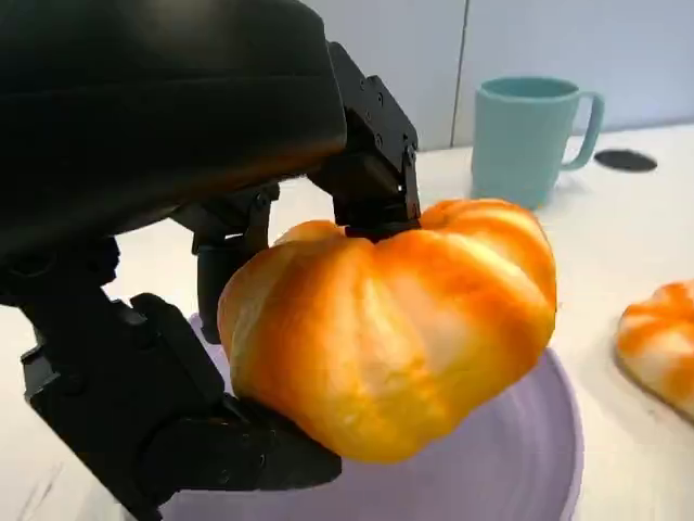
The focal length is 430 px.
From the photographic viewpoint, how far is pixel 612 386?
215 mm

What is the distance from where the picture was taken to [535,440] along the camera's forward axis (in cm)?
18.6

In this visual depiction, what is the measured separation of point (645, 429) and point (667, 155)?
37.2cm

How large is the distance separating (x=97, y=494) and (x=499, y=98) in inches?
13.10

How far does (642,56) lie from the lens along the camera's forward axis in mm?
452

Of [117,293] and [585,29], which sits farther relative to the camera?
[585,29]

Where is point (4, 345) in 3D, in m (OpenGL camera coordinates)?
(-0.209, -0.050, -0.253)

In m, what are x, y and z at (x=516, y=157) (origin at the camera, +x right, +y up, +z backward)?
(0.128, 0.082, -0.332)

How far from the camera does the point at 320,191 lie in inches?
16.16

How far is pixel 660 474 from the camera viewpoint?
0.593ft

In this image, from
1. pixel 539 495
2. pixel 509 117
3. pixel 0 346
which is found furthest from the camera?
pixel 509 117

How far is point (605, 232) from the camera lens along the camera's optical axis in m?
0.332

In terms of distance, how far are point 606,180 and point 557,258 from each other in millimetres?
159

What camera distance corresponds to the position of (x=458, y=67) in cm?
42.3

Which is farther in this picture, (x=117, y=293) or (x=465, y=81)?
(x=465, y=81)

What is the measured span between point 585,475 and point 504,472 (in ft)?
0.115

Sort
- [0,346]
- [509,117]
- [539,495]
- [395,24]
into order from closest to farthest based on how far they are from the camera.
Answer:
[539,495], [0,346], [509,117], [395,24]

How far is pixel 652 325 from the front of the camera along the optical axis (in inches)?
8.53

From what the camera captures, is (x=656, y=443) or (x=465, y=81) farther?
(x=465, y=81)

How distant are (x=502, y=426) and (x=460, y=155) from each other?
33.5 centimetres

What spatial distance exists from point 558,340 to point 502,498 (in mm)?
104

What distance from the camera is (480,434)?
0.194m

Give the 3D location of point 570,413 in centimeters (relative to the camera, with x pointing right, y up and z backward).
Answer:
(9.2, -6.4, -17.8)
